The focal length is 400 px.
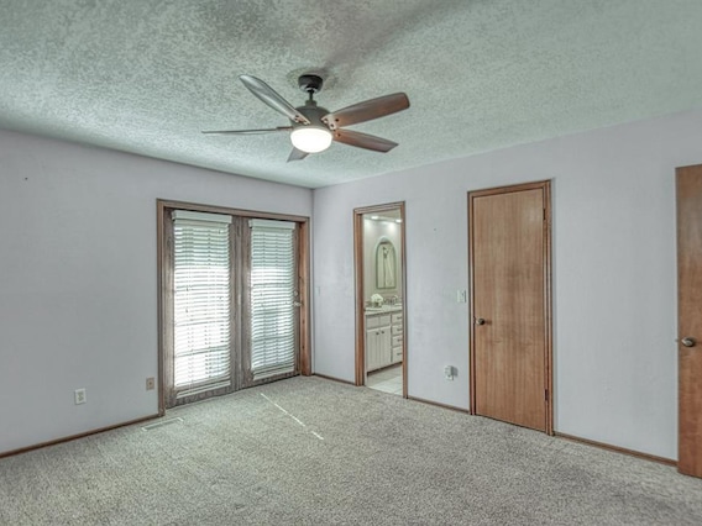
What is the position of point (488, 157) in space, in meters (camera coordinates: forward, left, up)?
(3.74, -1.29, 0.99)

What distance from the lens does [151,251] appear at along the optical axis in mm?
3855

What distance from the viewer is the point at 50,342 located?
3.26 m

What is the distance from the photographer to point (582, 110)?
2767mm

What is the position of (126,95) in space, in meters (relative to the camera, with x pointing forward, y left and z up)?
(2.49, 1.37, 1.03)

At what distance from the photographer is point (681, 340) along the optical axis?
8.80 feet

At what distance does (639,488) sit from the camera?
2.50 m

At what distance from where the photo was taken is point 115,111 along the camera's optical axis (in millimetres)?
2736

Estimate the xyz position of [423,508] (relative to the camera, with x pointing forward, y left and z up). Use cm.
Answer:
(234, -42, -142)

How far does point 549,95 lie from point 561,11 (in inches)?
36.1

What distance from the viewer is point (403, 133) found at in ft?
10.6

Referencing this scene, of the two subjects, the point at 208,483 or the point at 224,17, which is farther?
the point at 208,483

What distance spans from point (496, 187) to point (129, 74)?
9.71 feet

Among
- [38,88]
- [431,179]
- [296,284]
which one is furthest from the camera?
[296,284]

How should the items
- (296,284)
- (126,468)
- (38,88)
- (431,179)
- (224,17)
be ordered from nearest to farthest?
(224,17), (38,88), (126,468), (431,179), (296,284)

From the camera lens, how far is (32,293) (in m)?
3.18

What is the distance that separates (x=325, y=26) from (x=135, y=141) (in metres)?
2.31

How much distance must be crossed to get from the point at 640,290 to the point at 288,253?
12.3 ft

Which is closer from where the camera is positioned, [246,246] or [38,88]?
[38,88]

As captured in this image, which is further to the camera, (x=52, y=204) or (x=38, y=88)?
(x=52, y=204)

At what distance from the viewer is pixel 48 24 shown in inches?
69.4

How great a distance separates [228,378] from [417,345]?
7.06 feet

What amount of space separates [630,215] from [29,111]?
429cm
